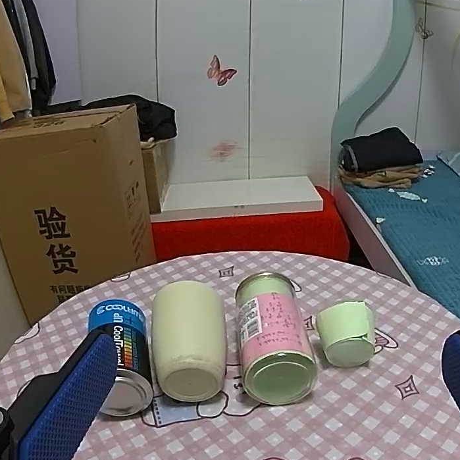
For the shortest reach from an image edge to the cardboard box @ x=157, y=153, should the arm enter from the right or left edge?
left

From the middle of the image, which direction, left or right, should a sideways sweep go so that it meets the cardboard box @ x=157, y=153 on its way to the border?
left

